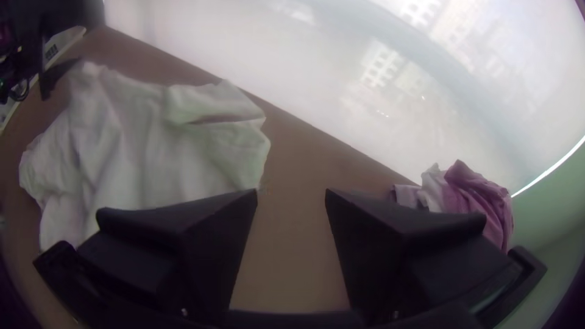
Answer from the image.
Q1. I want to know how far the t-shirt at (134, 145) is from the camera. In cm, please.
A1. 25.4 centimeters.

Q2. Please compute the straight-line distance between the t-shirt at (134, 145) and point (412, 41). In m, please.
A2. 0.512 meters.

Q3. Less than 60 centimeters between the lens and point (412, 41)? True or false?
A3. True.

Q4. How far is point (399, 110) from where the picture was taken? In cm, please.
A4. 41.9 centimeters.

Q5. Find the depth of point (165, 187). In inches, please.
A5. 9.4 inches.

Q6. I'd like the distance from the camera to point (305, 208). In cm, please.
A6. 29.6 centimeters.

